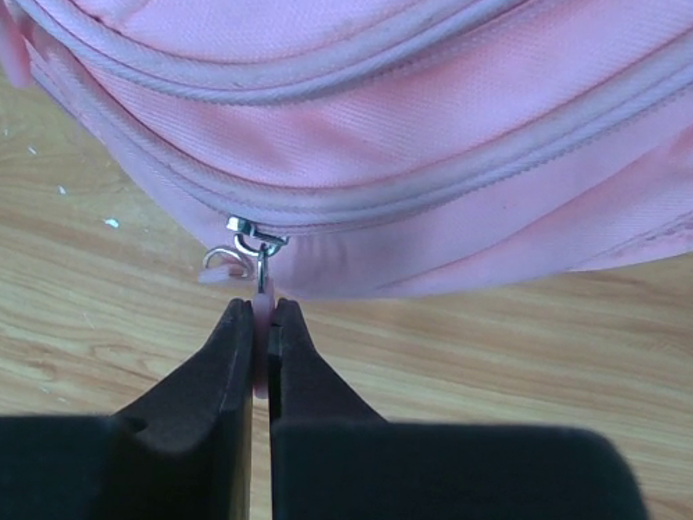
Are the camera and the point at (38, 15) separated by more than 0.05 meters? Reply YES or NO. YES
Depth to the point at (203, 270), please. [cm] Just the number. 25.1
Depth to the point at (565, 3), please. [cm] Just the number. 8.8
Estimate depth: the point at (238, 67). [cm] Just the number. 9.1
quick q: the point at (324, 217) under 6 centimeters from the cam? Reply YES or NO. NO
